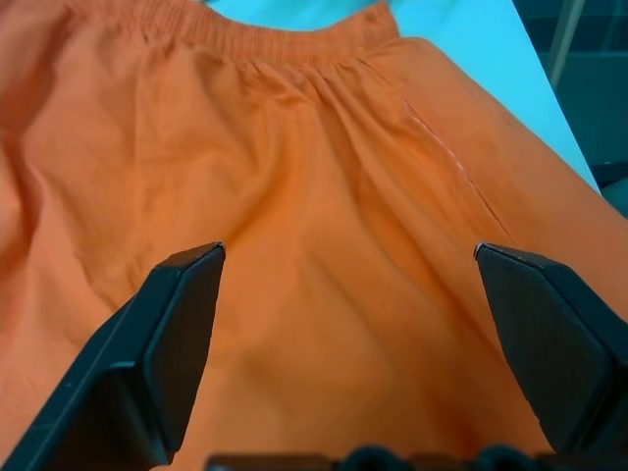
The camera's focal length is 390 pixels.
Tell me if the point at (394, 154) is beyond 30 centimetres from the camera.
No

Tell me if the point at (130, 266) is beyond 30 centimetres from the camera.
No

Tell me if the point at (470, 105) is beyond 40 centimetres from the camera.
No

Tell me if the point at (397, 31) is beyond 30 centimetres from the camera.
No

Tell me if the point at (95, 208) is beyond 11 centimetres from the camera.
Yes

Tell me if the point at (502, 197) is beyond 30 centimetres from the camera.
No

